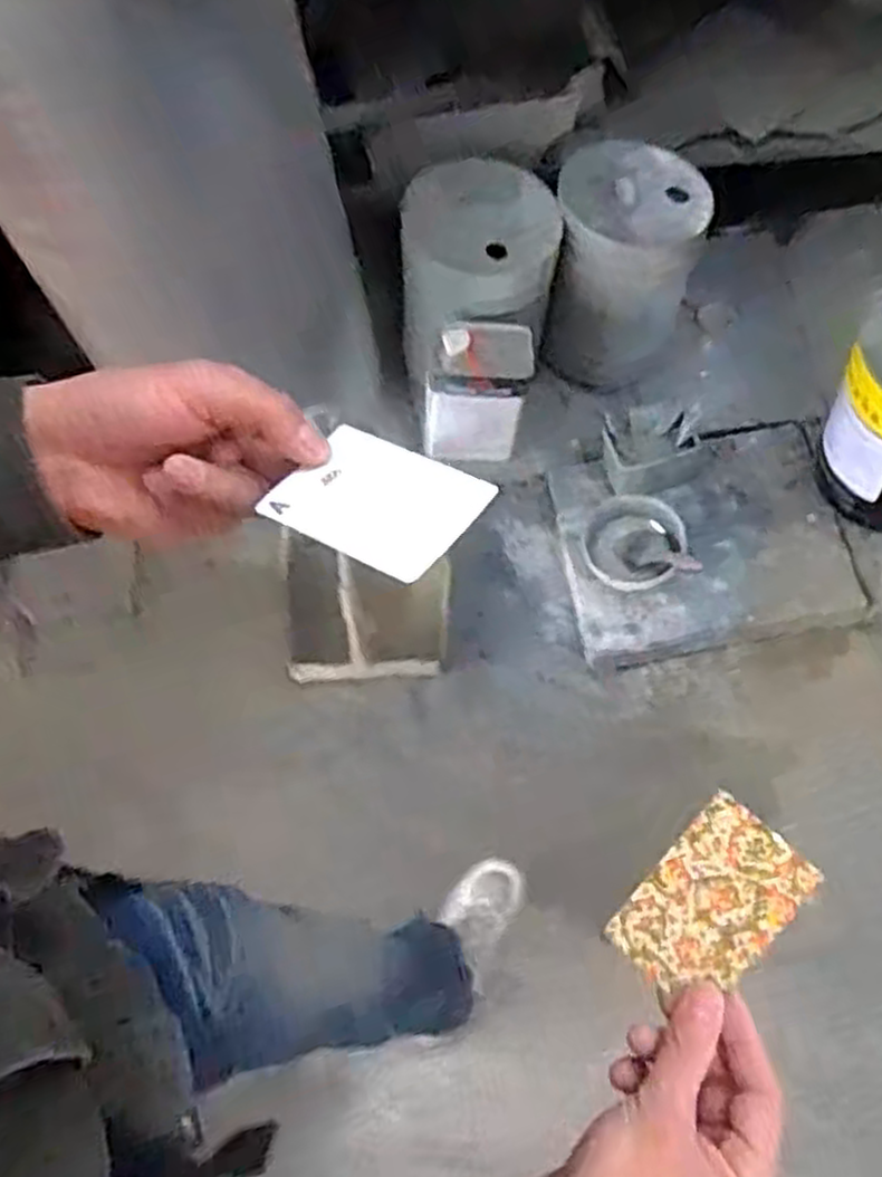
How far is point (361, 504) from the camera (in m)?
0.348
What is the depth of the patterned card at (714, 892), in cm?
39.1
